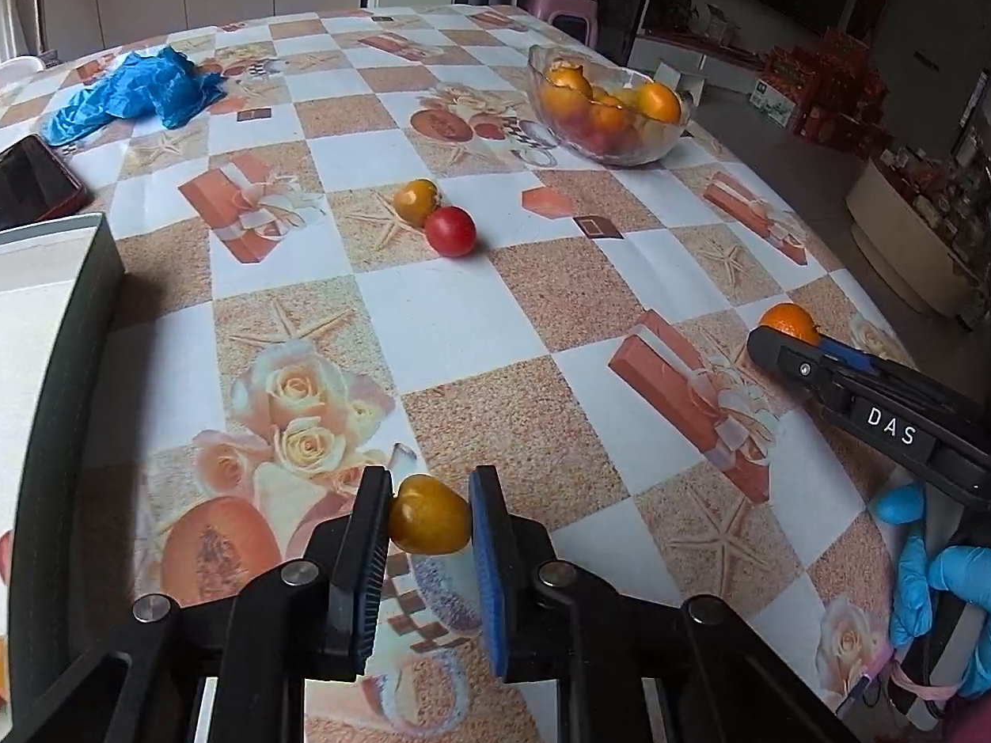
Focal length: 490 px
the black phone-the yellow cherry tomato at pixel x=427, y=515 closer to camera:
The yellow cherry tomato.
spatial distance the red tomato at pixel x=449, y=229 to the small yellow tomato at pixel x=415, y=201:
3 cm.
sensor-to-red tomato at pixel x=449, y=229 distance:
21 cm.
